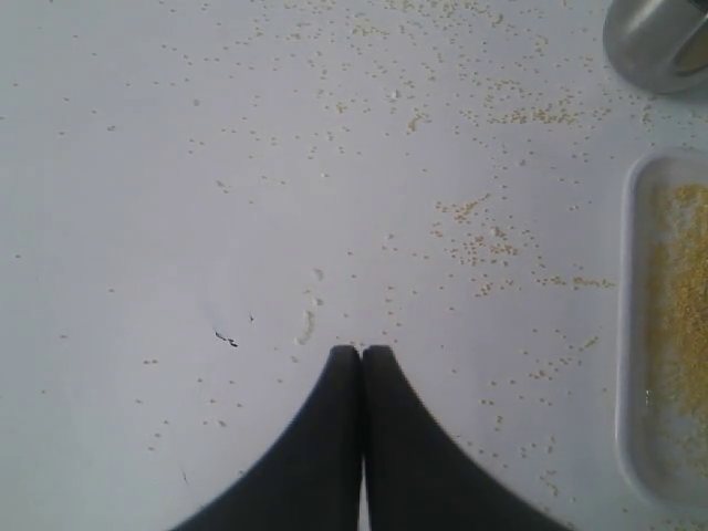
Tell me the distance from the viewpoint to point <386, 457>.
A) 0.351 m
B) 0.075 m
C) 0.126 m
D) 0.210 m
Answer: B
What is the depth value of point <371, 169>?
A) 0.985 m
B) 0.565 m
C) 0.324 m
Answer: C
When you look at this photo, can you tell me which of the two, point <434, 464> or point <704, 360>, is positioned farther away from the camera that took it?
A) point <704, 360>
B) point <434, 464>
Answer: A
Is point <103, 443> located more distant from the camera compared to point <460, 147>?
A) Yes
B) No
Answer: B
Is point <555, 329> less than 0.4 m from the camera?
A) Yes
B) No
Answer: A
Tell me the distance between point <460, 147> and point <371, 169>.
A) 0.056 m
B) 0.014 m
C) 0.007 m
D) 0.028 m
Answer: A
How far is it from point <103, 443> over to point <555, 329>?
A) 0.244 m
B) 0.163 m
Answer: A
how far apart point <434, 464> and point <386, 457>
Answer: 0.007 m
